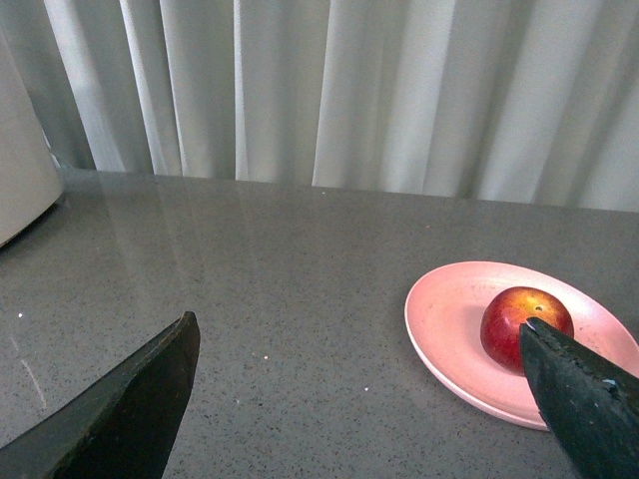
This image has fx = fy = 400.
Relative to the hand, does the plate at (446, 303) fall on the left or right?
Hmm, right.
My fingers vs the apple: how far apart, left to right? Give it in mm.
Estimate: 177 mm to the right.
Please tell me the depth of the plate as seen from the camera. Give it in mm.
Its depth is about 470 mm.
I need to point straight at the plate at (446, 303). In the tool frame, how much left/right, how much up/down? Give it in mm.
Move 143 mm to the right and 226 mm down.
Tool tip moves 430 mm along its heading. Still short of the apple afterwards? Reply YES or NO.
NO.
